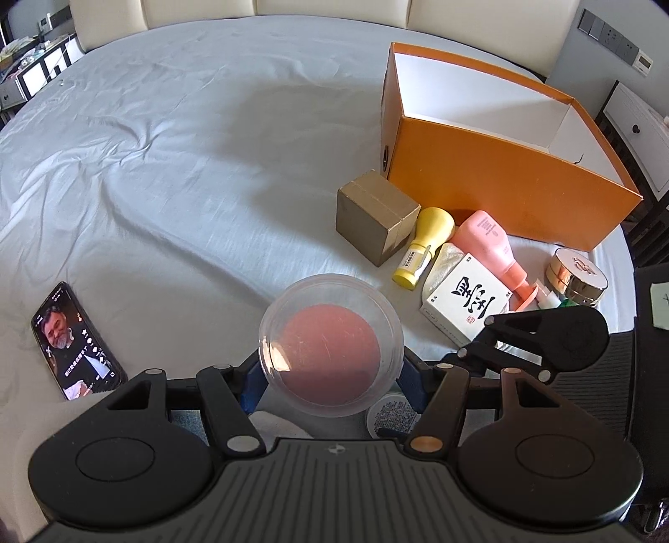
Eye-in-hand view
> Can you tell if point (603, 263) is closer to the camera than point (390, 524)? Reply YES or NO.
NO
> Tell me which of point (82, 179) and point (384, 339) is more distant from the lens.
Point (82, 179)
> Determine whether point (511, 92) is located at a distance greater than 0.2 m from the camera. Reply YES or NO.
YES
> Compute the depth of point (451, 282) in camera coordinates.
About 0.261 m
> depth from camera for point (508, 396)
About 0.073 m
